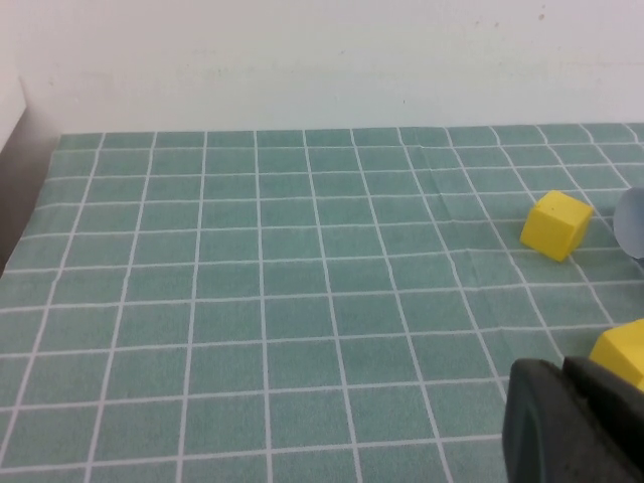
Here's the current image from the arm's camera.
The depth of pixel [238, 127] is 664 millimeters.
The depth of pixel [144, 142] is 633 millimeters.
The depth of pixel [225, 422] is 374 millimeters.
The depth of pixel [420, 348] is 427 millimeters.
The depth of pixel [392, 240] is 522 millimeters.
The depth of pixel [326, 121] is 672 millimeters.
